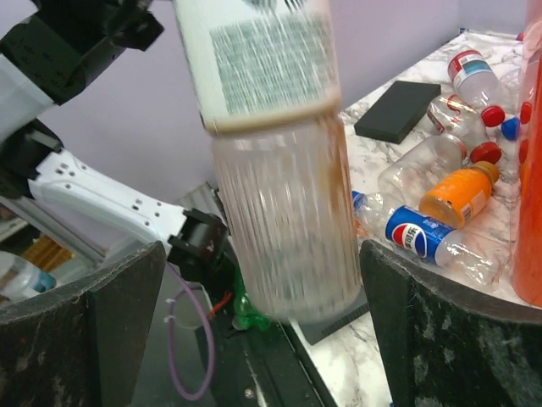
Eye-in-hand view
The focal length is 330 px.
the blue-labelled bottle at [456, 250] from gripper fingertips:
32.9cm.
gripper advance to level with the orange-tinted bottle at [461, 194]:
20.7cm.
the orange-tinted bottle at [461, 194] lateral offset:
Right: 25.3cm.
